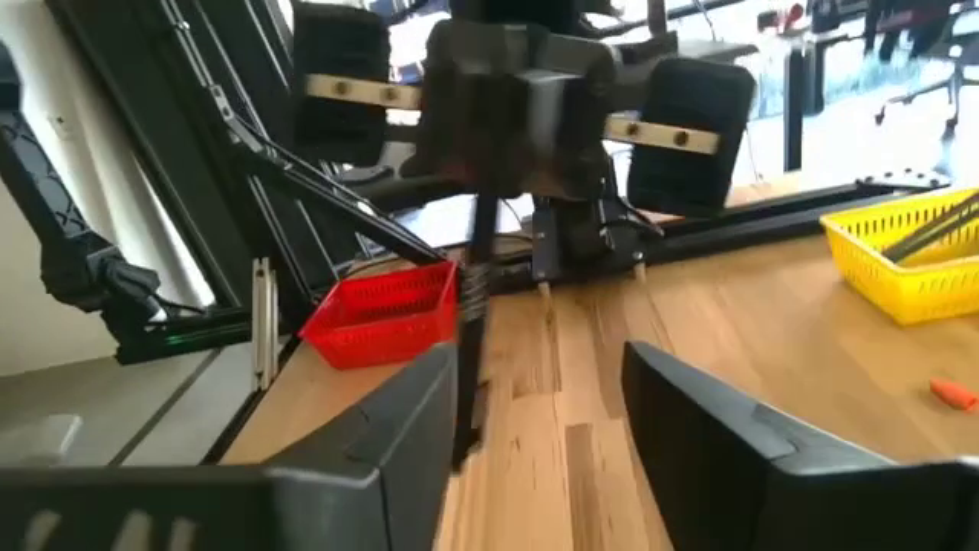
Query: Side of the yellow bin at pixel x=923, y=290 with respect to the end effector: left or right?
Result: Right.
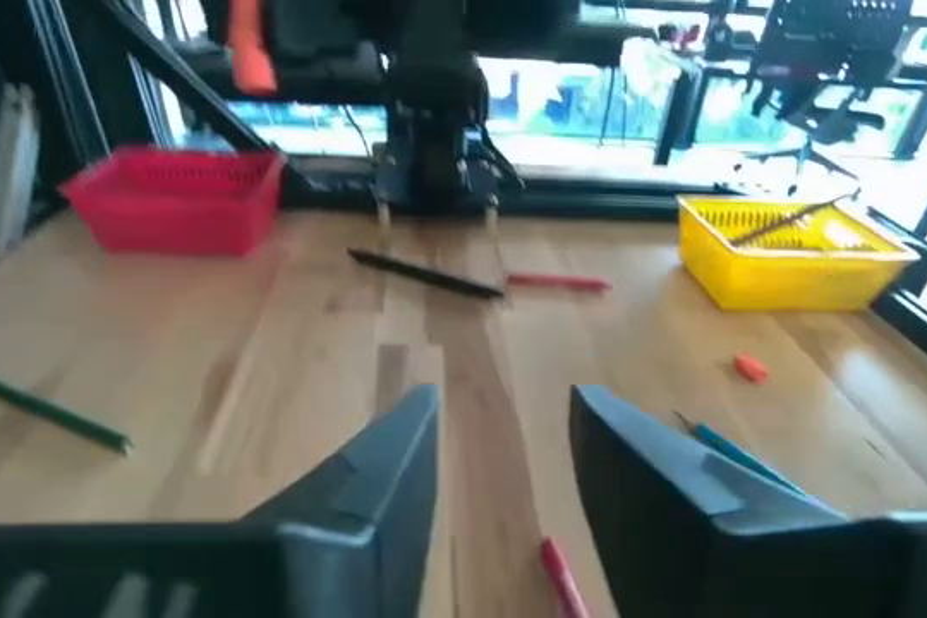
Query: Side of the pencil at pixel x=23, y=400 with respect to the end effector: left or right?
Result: Left.
